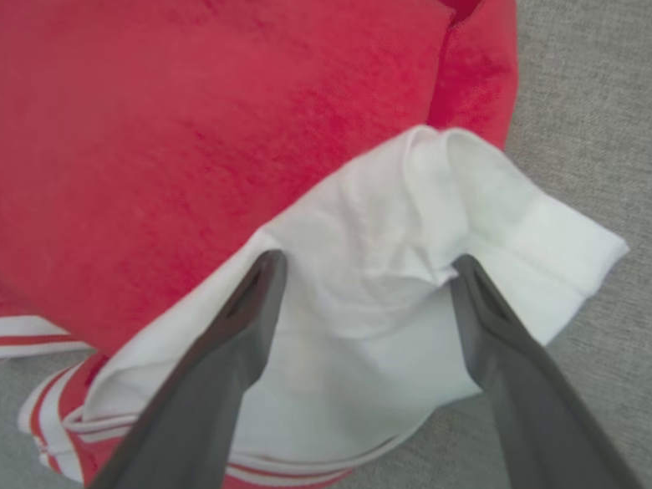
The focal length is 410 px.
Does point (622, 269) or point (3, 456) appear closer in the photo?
point (622, 269)

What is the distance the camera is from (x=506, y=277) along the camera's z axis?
3.91 inches

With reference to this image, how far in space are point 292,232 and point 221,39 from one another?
0.071m

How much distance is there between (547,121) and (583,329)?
6.8 cm

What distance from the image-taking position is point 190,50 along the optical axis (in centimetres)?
13.1

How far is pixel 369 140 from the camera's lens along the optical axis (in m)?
0.120

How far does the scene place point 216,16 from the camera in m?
0.129

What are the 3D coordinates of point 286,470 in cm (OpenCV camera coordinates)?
(-1.1, 6.2, 11.7)

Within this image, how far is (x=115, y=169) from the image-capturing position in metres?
0.132

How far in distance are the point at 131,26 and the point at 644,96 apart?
0.172 metres

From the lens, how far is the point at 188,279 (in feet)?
0.421

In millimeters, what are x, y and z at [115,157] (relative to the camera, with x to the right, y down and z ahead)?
(-66, -28, 132)

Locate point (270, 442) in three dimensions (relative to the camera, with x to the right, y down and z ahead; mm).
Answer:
(-15, 53, 113)

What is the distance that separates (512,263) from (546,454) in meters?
0.050

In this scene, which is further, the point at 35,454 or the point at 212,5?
the point at 35,454

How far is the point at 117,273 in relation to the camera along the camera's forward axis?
0.429 feet

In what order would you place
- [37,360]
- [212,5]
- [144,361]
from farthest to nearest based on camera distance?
[37,360] → [212,5] → [144,361]

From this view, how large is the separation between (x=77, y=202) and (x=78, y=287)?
0.089ft

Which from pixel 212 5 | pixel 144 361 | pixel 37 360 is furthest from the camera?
pixel 37 360

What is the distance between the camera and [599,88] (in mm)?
126

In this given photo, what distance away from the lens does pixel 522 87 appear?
132 millimetres

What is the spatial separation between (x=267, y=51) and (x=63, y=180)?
79mm
